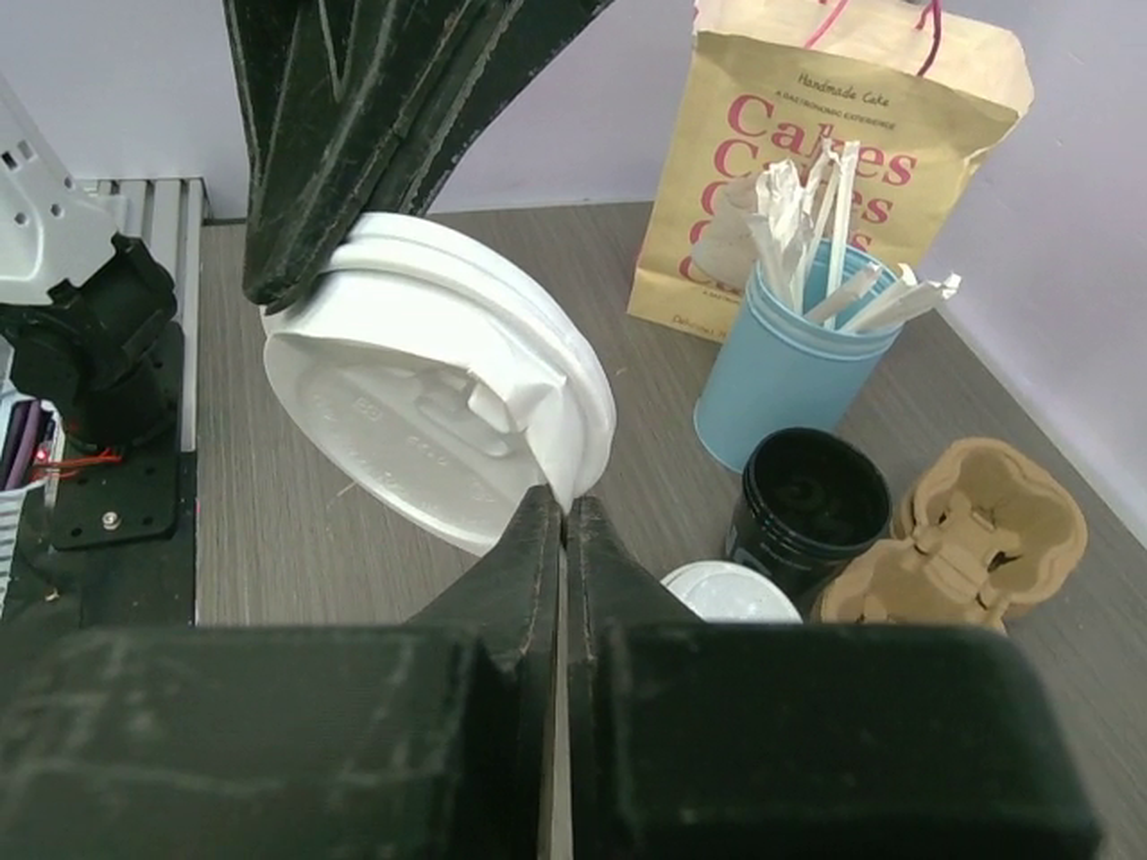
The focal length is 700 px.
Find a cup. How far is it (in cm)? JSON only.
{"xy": [814, 506], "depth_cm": 47.9}
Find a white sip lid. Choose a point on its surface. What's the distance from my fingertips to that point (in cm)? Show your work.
Where the fingertips would meet: at (563, 514), depth: about 14.9 cm
White sip lid: at (452, 335), depth: about 11.7 cm
Ahead = object depth - fingertip depth = 11.7 - 14.9 = -3.2 cm
Right of the fingertips: about -1.8 cm
Down from the fingertips: about -3.4 cm
Distance = sqrt(ahead^2 + right^2 + down^2) = sqrt((-3.2)^2 + (-1.8)^2 + (-3.4)^2) = 5.0 cm
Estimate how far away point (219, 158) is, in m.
0.676
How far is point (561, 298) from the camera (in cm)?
65.4
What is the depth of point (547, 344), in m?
0.117
